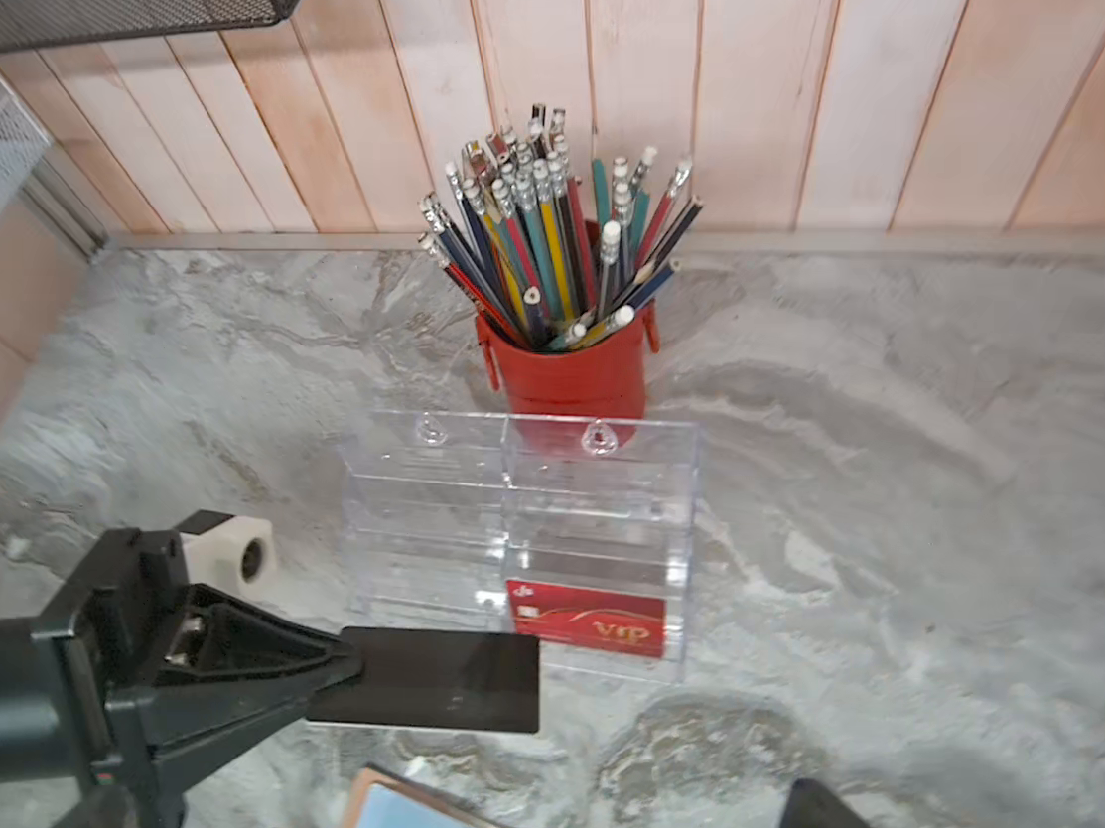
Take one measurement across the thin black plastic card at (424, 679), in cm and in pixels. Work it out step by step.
Real size ≈ 3.7 cm
Edge pixels: (422, 727), (428, 629)
Apparent size = √((428 - 422)² + (727 - 629)²) = 98 px
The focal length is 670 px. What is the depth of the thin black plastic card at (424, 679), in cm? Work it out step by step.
Depth = focal length · real size / apparent size = 670 · 3.7 / 98 = 25.3 cm
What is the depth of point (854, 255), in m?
0.471
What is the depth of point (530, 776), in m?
0.370
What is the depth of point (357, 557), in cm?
45.9
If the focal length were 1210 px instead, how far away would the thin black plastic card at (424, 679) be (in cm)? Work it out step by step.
Depth = focal length · real size / apparent size = 1210 · 3.7 / 98 = 45.7 cm
